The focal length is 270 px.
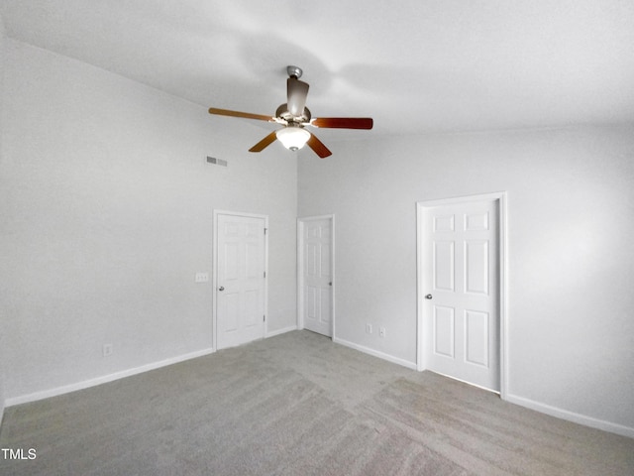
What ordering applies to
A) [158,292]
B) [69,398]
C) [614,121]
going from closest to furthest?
[614,121] < [69,398] < [158,292]

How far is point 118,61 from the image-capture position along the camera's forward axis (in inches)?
105

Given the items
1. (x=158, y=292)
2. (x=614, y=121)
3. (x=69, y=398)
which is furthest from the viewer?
(x=158, y=292)

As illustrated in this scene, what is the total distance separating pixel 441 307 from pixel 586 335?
4.02ft

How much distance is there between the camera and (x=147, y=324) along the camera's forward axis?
3156mm

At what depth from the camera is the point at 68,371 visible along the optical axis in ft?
8.71

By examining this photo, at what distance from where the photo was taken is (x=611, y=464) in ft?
6.15

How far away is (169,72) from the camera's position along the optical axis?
108 inches

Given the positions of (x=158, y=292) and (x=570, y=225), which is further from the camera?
(x=158, y=292)

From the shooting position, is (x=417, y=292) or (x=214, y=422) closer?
(x=214, y=422)

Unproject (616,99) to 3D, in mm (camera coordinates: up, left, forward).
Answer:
(953, -2067, 1862)

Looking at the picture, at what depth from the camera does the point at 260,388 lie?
2.81 m

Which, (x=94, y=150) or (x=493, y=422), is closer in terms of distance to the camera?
(x=493, y=422)

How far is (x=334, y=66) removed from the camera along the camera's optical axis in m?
2.12

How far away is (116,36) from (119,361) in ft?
10.3

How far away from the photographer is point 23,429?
2.12 metres

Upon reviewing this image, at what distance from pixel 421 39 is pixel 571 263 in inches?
88.7

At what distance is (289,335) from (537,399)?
318 cm

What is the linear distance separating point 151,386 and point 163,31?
3.27m

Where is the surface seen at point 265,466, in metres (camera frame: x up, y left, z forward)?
(-1.54, 0.34, 1.82)

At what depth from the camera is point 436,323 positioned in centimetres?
325

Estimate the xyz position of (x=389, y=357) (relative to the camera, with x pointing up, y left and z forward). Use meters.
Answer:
(-1.57, -0.96, 3.54)

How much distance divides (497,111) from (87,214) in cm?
403
